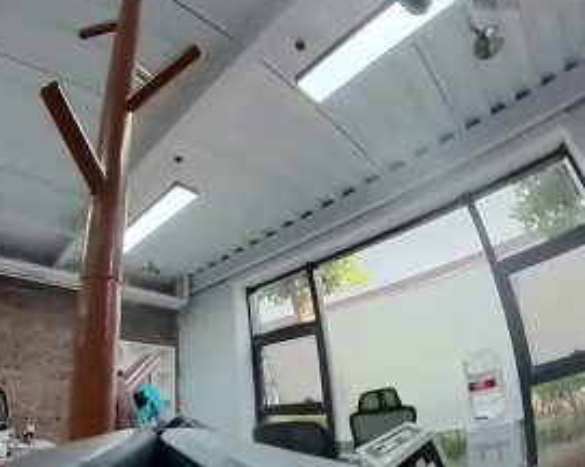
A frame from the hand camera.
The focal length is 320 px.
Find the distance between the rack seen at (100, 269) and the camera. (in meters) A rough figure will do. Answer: 0.20 meters
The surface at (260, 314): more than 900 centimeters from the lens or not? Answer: no
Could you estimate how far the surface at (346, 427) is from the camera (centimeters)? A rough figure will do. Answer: 298 centimeters
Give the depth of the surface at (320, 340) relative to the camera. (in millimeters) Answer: 3363 millimeters
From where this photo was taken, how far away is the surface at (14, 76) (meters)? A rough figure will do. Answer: 1.32 meters
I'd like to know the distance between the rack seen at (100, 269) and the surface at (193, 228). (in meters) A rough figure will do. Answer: 3.16 meters
